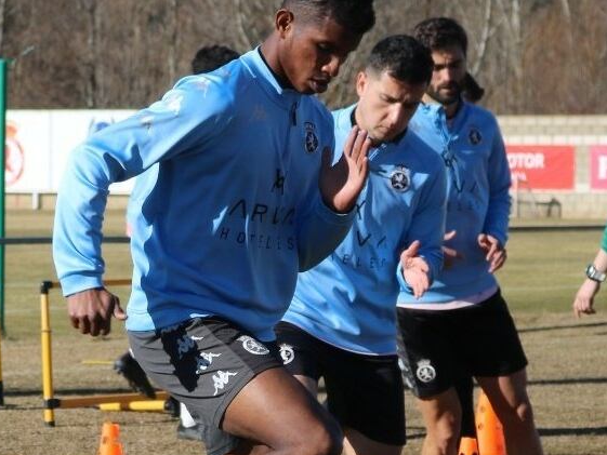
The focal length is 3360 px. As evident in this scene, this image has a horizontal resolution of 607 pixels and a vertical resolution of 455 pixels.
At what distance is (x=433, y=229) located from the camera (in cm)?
1288

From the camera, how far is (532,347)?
1254 inches

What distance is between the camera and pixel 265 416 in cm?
940

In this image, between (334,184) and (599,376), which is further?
(599,376)

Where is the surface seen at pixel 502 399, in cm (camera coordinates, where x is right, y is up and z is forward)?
(87, -75, 1460)

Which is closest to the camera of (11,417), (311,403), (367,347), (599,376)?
(311,403)

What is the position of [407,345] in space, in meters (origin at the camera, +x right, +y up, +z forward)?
(0.46, -0.52, 14.87)

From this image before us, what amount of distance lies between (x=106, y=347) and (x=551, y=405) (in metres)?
8.83

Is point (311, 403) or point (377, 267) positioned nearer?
point (311, 403)

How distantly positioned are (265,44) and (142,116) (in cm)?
78

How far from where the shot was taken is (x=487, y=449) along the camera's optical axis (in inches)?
794

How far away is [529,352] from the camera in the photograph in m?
31.0

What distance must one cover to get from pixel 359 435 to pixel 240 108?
2.46 m

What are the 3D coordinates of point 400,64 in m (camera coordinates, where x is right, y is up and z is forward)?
(0.36, 0.60, 12.35)

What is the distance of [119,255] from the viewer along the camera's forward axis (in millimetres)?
55978

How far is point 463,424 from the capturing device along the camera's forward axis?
53.6 feet

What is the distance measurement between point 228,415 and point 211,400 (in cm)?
11

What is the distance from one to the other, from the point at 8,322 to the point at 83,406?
13.7m

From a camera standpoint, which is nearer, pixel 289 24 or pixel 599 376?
pixel 289 24

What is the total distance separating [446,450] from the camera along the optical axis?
14515 millimetres

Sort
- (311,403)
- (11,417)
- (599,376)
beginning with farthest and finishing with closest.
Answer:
(599,376), (11,417), (311,403)

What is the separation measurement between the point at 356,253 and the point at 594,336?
21784 millimetres

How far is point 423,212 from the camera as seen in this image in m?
12.9
